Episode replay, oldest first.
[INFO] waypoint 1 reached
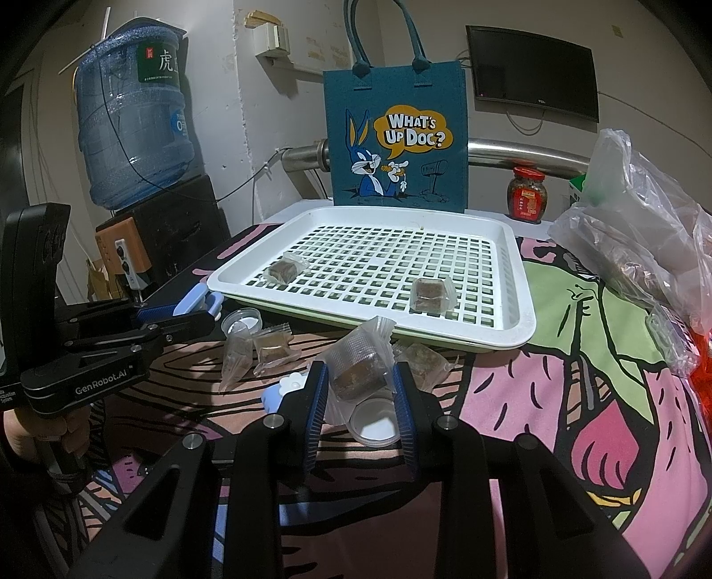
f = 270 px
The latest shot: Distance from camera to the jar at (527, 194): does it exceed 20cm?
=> Yes
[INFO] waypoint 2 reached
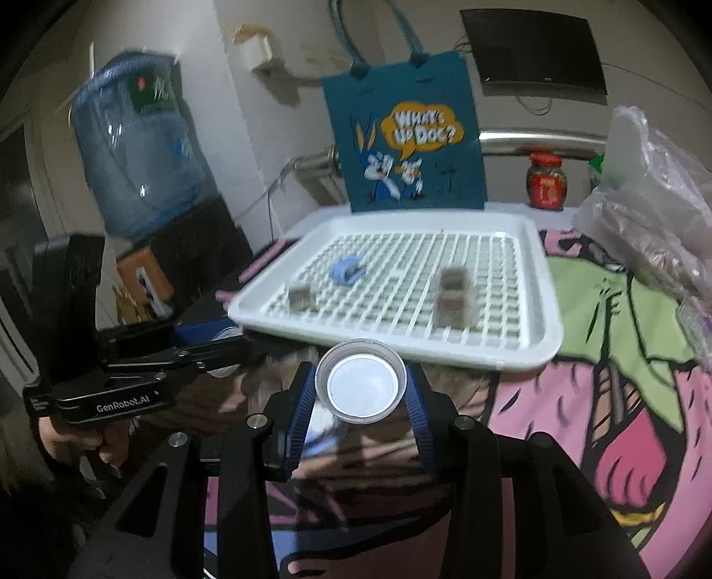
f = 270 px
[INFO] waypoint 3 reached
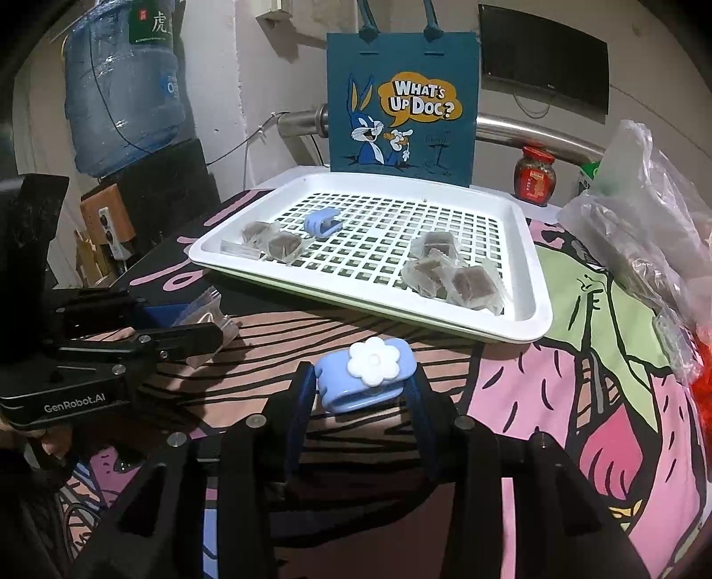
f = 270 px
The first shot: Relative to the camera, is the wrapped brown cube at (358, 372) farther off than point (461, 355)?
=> No
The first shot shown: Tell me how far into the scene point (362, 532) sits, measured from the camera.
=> About 10.3cm.
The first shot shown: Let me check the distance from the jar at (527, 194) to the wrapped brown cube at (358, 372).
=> My estimate is 47.9cm.
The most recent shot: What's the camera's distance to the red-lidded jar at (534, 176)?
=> Roughly 37.1cm from the viewpoint.
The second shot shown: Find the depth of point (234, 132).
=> It's about 46.2cm away.
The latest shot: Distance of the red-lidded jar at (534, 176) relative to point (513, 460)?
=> Looks like 48.3cm.
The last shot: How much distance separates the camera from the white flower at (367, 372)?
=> That's 10.3cm.
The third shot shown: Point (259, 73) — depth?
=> The camera is 40.1cm from point (259, 73).
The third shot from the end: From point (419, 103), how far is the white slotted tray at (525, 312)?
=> It comes to 39.7cm.
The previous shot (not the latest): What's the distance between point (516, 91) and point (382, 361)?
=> About 162.2cm apart.
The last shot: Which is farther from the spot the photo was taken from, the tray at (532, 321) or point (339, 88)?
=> It's point (339, 88).
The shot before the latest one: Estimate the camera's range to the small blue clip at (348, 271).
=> It's about 29.6cm away.
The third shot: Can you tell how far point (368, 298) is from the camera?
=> 16.4cm, roughly.
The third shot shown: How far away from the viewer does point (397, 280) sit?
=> 21.7cm, roughly.
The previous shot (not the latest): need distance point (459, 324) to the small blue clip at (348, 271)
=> approx 13.7cm
